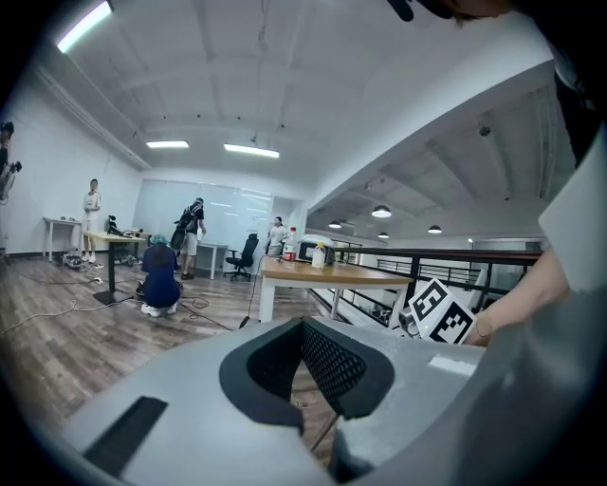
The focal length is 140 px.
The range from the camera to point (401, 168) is 3.38 m.
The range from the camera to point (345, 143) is 2.39 m.
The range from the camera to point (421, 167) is 3.04 m.
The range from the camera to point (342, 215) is 6.99 m.
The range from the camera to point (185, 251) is 2.37 m.
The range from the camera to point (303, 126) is 2.85 m.
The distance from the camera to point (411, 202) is 4.99 m.
